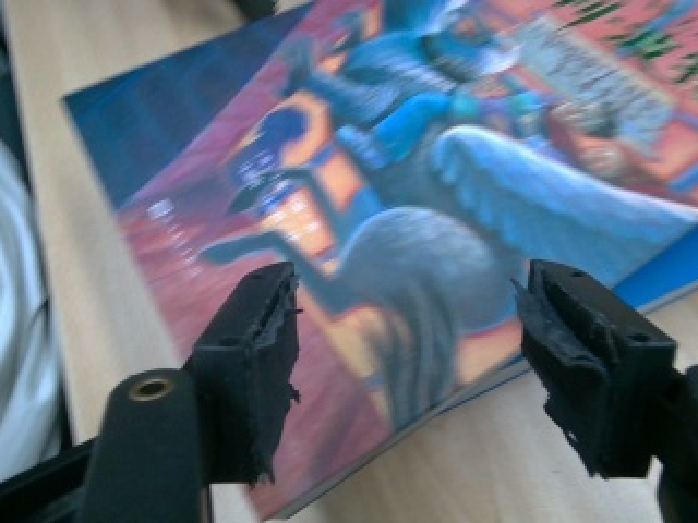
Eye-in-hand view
**Question:** What depth does the camera see pixel 627,232 at? I need it in cm. A rough figure will do. Return JSON.
**Answer:** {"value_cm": 15}

**Question:** Find the distance between pixel 441,192 and the cover seen at 478,164. I need it in cm. A rough figure will do. Return JSON.
**Answer:** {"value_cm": 2}

**Question:** Pixel 618,412 further away than the cover seen at 478,164? Return JSON.
**Answer:** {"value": false}

**Question:** Can you tell how far pixel 68,247 is from the camera? I need it in cm. A rough figure will do. Return JSON.
**Answer:** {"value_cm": 21}

**Question:** If I'm looking through this camera, how far away is pixel 417,445? I need it in cm. A rough figure will do. Return JSON.
**Answer:** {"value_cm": 17}

**Question:** Estimate the distance that separates pixel 509,460 and pixel 618,412. I need it in cm. A rough figure will do. Return JSON.
**Answer:** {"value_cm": 11}

**Question:** How far does pixel 509,460 lie from the point of view of this shot? I need it in cm. A rough figure will do. Return JSON.
**Answer:** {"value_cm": 16}

**Question:** how far away is pixel 441,192 from the camera in this shot
I need it in cm. A rough figure will do. Return JSON.
**Answer:** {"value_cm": 16}

